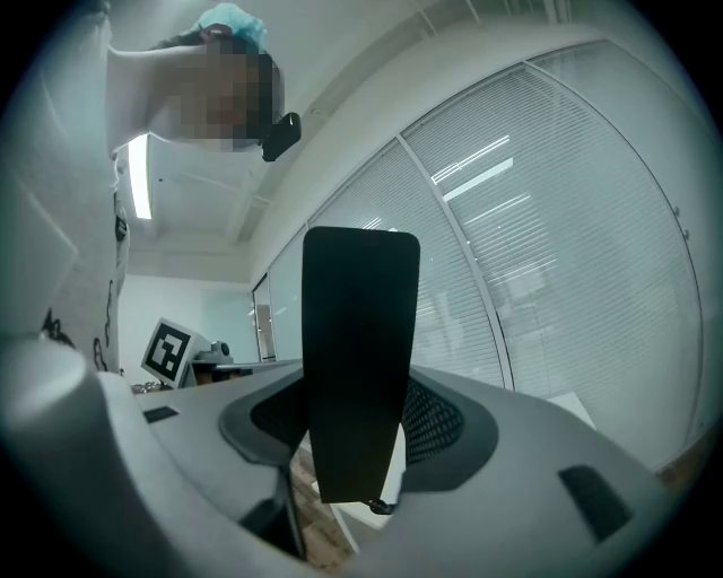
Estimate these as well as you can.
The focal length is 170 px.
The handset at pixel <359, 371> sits 3.0 inches from the camera.
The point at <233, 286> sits 101.6 inches from the camera.
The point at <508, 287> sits 22.1 inches from the camera.
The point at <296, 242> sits 66.8 inches from the camera.
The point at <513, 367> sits 20.5 inches from the camera.
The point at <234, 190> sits 77.1 inches from the camera.
